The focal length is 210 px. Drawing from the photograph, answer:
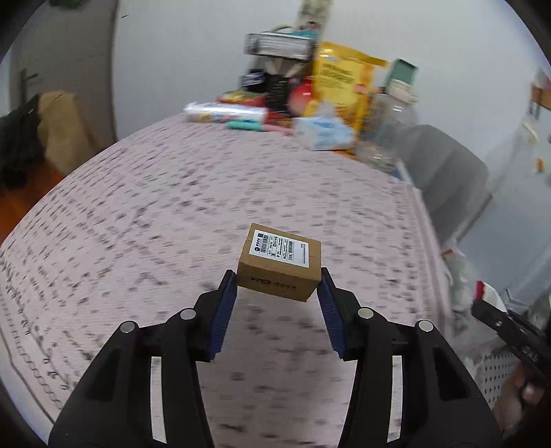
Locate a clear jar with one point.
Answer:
(385,134)

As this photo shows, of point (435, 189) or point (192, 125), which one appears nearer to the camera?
point (192, 125)

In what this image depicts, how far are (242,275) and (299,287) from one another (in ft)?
0.106

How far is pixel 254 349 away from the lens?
0.500 feet

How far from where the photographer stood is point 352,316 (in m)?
0.079

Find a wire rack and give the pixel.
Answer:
[275, 45]

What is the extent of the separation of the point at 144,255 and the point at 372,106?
0.520 meters

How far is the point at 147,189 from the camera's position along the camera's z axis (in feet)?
0.867

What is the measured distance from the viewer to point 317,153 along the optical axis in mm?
447

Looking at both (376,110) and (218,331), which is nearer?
(218,331)

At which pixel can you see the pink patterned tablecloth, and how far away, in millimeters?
(172, 214), 241 millimeters

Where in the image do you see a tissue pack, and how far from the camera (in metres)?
[323,132], 0.429 metres

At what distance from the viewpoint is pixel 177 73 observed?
89.3 cm

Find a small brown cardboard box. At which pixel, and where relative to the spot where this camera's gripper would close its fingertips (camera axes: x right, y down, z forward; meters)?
[281,265], offset (0.003, -0.011, -0.019)

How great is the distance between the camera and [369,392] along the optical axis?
4.0cm

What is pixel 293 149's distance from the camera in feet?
1.427

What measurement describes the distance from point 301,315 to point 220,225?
13.7cm

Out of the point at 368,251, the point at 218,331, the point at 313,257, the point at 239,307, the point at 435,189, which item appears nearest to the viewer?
the point at 218,331

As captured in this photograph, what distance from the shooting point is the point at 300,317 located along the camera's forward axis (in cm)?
18.2

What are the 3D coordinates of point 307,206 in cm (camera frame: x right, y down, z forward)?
(4.7, -2.1, 30.3)

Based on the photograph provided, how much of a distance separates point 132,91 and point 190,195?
57.14 inches

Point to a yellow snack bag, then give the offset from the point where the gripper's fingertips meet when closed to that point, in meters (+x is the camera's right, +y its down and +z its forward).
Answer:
(344,86), offset (0.205, -0.432, 0.379)

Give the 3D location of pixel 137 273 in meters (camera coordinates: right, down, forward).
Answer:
(-0.139, 0.053, 0.175)
